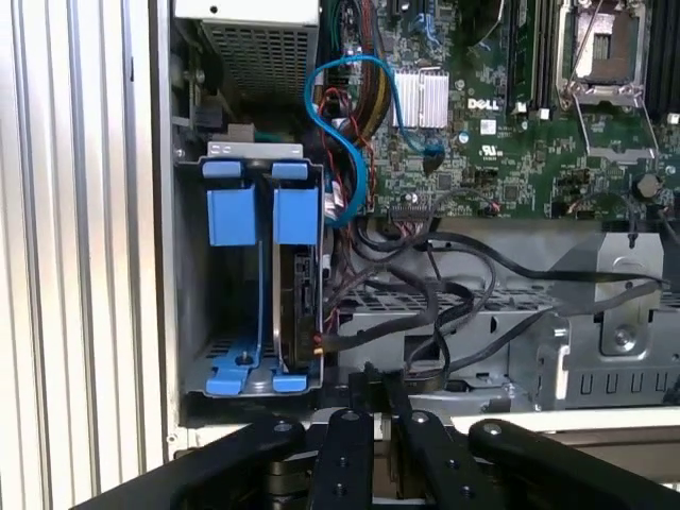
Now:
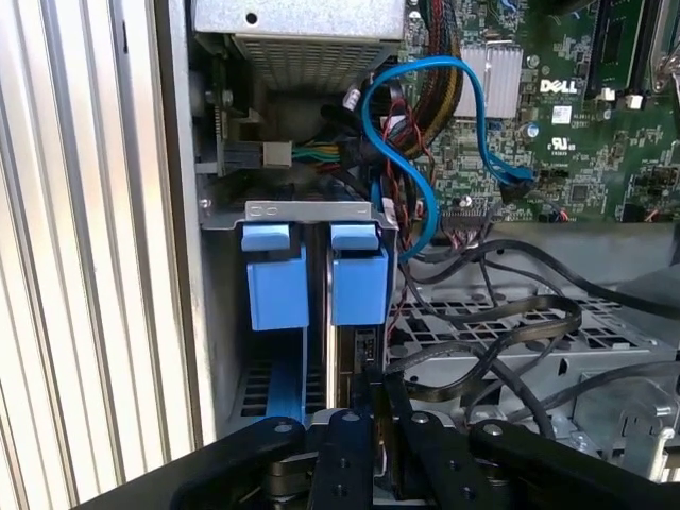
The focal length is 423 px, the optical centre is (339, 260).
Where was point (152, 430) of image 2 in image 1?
[130, 413]
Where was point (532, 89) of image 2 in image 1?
[461, 106]
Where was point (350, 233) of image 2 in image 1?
[285, 166]
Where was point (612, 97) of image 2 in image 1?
[524, 109]
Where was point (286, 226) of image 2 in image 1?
[238, 163]
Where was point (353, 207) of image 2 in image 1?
[289, 148]
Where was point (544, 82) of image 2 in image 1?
[471, 100]
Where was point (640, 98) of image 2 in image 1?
[547, 111]
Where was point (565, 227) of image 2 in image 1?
[504, 225]
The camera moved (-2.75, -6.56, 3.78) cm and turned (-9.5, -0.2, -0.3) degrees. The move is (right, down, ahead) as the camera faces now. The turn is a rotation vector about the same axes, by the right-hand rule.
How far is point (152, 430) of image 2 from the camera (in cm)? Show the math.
Same point in image 1: (130, 413)
Lens distortion: small
Without the rotation = (130, 413) rotated by (9.5, 0.2, 0.3) degrees = (140, 336)
Parallax in y = 336 - 430 = -94 px
Pixels from centre = 336 - 260 = 76 px
Depth = (focal length · move down - pixels from centre · move ahead) / parallax = (423 · (-6.56) - 76 · 3.78) / (-94) = (-2774.88 - 287.28) / (-94) = -3062.16 / (-94) = 32.6 cm
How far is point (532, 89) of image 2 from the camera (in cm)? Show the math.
Same point in image 1: (461, 106)
Lens distortion: small
Without the rotation = (461, 106) rotated by (9.5, 0.2, 0.3) degrees = (473, 21)
Parallax in y = 21 - 89 = -68 px
Pixels from centre = 21 - 260 = -239 px
Depth = (focal length · move down - pixels from centre · move ahead) / parallax = (423 · (-6.56) - (-239) · 3.78) / (-68) = (-2774.88 - (-903.42)) / (-68) = -1871.46 / (-68) = 27.5 cm
